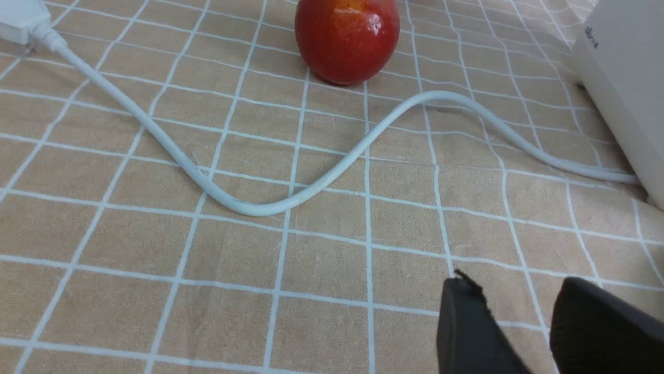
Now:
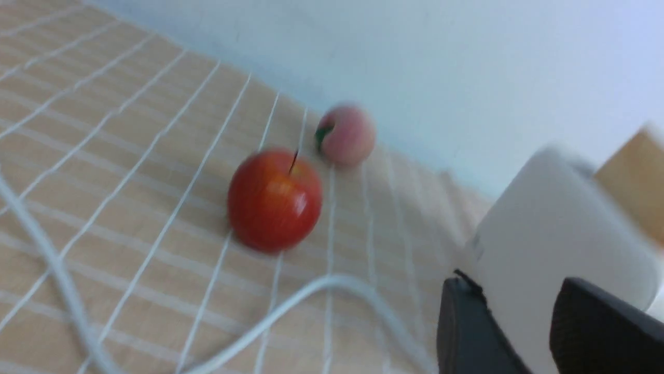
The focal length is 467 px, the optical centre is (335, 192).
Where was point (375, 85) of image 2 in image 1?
out of view
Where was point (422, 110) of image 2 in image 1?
out of view
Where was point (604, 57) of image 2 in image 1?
out of view
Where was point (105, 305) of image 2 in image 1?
[205, 149]
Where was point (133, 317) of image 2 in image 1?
[234, 157]
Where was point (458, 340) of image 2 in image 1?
on the gripper
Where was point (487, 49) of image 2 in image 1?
out of view
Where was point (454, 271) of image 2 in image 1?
[563, 68]
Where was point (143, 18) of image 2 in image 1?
out of view
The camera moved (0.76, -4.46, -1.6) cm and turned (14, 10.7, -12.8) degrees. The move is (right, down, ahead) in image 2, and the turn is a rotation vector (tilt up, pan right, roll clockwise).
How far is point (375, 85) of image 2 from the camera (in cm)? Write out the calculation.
Same point in image 1: out of view, so can't triangulate
Depth ≈ 63.3 cm
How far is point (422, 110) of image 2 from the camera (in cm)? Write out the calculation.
Same point in image 1: out of view, so can't triangulate
Depth ≈ 65.3 cm
